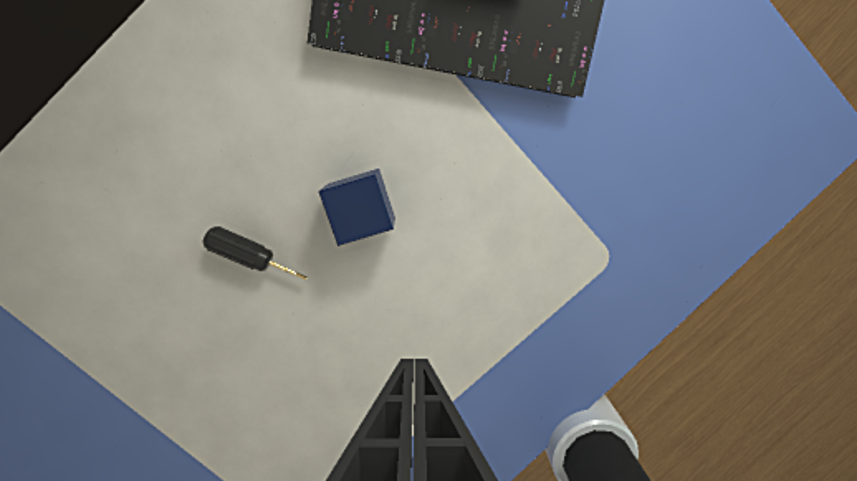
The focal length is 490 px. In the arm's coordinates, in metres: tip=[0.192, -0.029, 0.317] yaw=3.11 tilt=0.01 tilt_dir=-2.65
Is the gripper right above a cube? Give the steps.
Cube: pixel (358, 207)
Spot straight below the gripper: (413, 205)
Offset right in the image ≈ -0.044 m
Offset up in the image ≈ 0.006 m
Image right, in the arm's axes = (cos(yaw), sin(yaw)) = (cos(3.11), sin(3.11)) = (-1.000, 0.032)
Image up, in the arm's axes = (-sin(yaw), cos(yaw)) = (-0.032, -1.000)
Move = offset right * image right + offset up * image up = -0.044 * (-1.000, 0.032) + 0.006 * (-0.032, -1.000) = (0.044, -0.007) m
New position = tip + move = (0.192, -0.029) + (0.044, -0.007) = (0.236, -0.036) m
Distance to move = sqrt(0.044^2 + (-0.007)^2) = 0.045 m
Lined up (within 0.02 m)? 0.045 >= 0.02, so no
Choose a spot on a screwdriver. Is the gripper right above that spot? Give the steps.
Screwdriver: pixel (242, 250)
Spot straight below the gripper: (413, 205)
Offset right in the image ≈ -0.148 m
Offset up in the image ≈ -0.039 m
Image right, in the arm's axes = (cos(yaw), sin(yaw)) = (cos(3.11), sin(3.11)) = (-1.000, 0.032)
Image up, in the arm's axes = (-sin(yaw), cos(yaw)) = (-0.032, -1.000)
Move = offset right * image right + offset up * image up = -0.148 * (-1.000, 0.032) + (-0.039) * (-0.032, -1.000) = (0.149, 0.034) m
New position = tip + move = (0.192, -0.029) + (0.149, 0.034) = (0.341, 0.005) m
Distance to move = sqrt(0.149^2 + 0.034^2) = 0.153 m
Lined up (within 0.02 m)? 0.153 >= 0.02, so no
